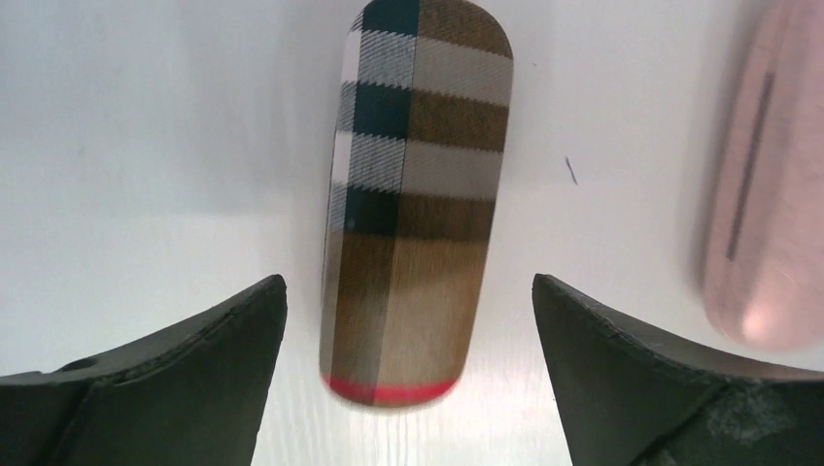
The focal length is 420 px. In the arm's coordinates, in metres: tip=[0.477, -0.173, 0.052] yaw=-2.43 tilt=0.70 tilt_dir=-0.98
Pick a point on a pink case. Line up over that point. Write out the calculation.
Pink case: pixel (765, 254)
Spot straight below the gripper: (409, 285)
Error right in the image ≈ 0.143 m
Error up in the image ≈ 0.006 m
Image right, in the arm's axes = (cos(yaw), sin(yaw)) = (cos(-2.43), sin(-2.43)) = (-0.757, -0.653)
Image up, in the arm's axes = (-sin(yaw), cos(yaw)) = (0.653, -0.757)
Move = error right · image right + error up · image up = 0.143 · (-0.757, -0.653) + 0.006 · (0.653, -0.757) = (-0.104, -0.098) m
New position = tip + move = (0.477, -0.173) + (-0.104, -0.098) = (0.373, -0.271) m
Length of the move = √((-0.104)² + (-0.098)²) = 0.143 m
Already lined up (within 0.02 m)? 0.143 ≥ 0.02, so no
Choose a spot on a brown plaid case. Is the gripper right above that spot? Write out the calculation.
Brown plaid case: pixel (428, 58)
Spot straight below the gripper: (409, 285)
Error right in the image ≈ 0.007 m
Error up in the image ≈ 0.076 m
Image right, in the arm's axes = (cos(yaw), sin(yaw)) = (cos(-2.43), sin(-2.43)) = (-0.757, -0.653)
Image up, in the arm's axes = (-sin(yaw), cos(yaw)) = (0.653, -0.757)
Move = error right · image right + error up · image up = 0.007 · (-0.757, -0.653) + 0.076 · (0.653, -0.757) = (0.044, -0.062) m
New position = tip + move = (0.477, -0.173) + (0.044, -0.062) = (0.521, -0.235) m
Length of the move = √(0.044² + (-0.062)²) = 0.076 m
Lined up (within 0.02 m)? 0.076 ≥ 0.02, so no
